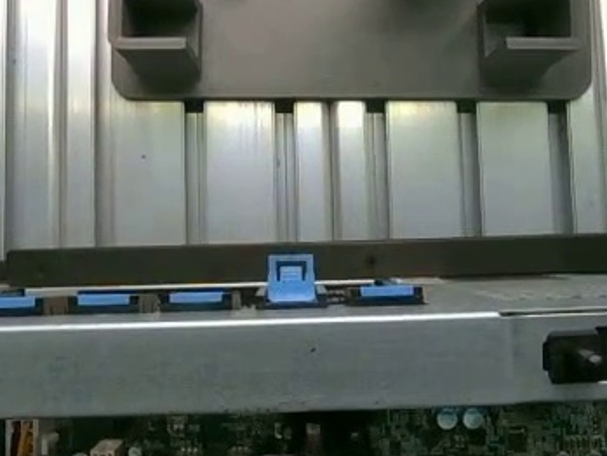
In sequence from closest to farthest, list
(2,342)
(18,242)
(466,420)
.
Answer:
(2,342) → (466,420) → (18,242)

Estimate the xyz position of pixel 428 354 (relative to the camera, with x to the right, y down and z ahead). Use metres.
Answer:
(0.023, 0.023, 0.128)

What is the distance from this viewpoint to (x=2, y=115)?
30.6cm

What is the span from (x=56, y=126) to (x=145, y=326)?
20.6 cm

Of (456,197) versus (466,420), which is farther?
(456,197)

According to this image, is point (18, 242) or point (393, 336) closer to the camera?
point (393, 336)

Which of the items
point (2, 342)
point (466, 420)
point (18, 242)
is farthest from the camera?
point (18, 242)

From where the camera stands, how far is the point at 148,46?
26.5cm

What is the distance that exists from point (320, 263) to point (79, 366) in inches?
6.35

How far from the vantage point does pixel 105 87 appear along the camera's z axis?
308 millimetres

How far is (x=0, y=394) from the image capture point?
0.420 feet

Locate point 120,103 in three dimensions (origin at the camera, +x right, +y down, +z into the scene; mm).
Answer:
(-83, -57, 307)

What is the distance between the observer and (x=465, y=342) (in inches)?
5.06

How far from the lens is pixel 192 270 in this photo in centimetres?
28.1

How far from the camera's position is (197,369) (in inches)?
5.04

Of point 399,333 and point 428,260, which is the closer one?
point 399,333

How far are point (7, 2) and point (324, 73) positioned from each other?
151mm

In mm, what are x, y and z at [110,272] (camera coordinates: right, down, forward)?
(-81, 18, 286)

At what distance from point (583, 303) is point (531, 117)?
183mm

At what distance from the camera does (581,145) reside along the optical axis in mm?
306

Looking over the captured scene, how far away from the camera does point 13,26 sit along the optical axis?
30.9 centimetres

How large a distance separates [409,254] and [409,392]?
0.521ft

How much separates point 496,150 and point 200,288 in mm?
144
